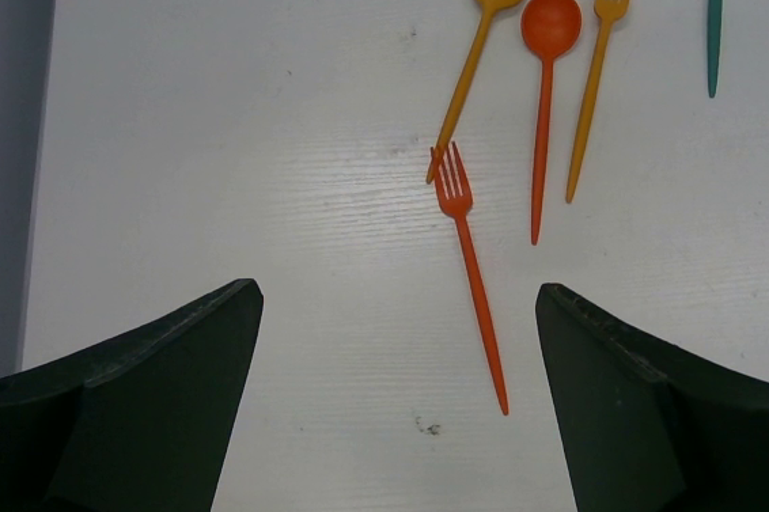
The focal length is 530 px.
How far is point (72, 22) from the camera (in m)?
0.416
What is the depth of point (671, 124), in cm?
35.3
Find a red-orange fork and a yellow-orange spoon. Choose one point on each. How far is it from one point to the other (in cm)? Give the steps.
Red-orange fork: pixel (474, 277), depth ≈ 34.1 cm
Yellow-orange spoon: pixel (477, 61), depth ≈ 37.3 cm
Offset in the image plane ≈ 14.9 cm
Depth offset = 37.3 − 34.1 = 3.2 cm
Straight-line distance = √(offset in the image plane² + depth offset²) = √(14.9² + 3.2²) = 15.2 cm
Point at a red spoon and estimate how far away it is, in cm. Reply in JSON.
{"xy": [544, 102], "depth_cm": 36.0}
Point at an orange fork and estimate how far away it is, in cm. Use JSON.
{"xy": [595, 76], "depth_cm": 35.9}
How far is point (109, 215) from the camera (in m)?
0.379
